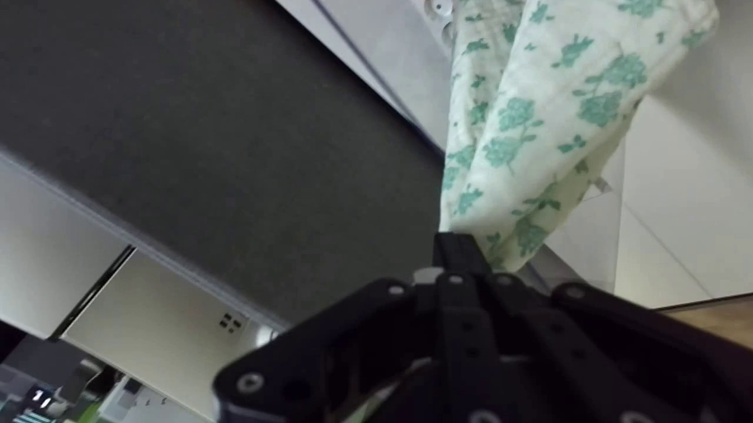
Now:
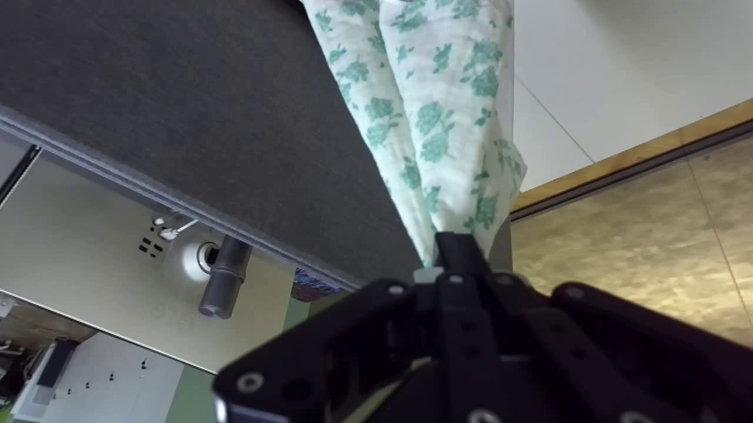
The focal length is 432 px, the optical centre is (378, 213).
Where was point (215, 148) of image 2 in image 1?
[298, 260]
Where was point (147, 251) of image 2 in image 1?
[226, 327]
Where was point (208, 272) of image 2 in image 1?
hidden
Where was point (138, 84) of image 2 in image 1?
[240, 197]
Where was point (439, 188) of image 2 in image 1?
moved
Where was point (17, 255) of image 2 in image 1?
[115, 324]
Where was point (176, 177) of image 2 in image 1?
[257, 290]
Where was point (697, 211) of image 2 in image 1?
out of view
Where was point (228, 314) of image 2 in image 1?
hidden
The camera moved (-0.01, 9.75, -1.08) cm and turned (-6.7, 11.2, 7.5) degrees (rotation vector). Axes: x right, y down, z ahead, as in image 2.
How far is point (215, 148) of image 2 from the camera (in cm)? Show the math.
Same point in image 1: (298, 260)
Lens distortion: small
Without the rotation = (298, 260) rotated by (6.7, -11.2, -7.5) degrees = (211, 227)
Disparity in y = 227 - 148 = 79 px
Pixels from centre = 227 - 213 = 14 px
Depth = (focal length × move down - pixels from centre × move ahead) / disparity = (432 × 9.75 - 14 × (-1.08)) / 79 = (4212 - (-15.12)) / 79 = 4227.12 / 79 = 53.5 cm
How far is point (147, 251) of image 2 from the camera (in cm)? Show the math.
Same point in image 1: (226, 327)
Lens distortion: small
Without the rotation = (226, 327) rotated by (6.7, -11.2, -7.5) degrees = (143, 308)
Disparity in y = 308 - 251 = 57 px
Pixels from centre = 308 - 213 = 95 px
Depth = (focal length × move down - pixels from centre × move ahead) / disparity = (432 × 9.75 - 95 × (-1.08)) / 57 = (4212 - (-102.6)) / 57 = 4314.6 / 57 = 75.7 cm
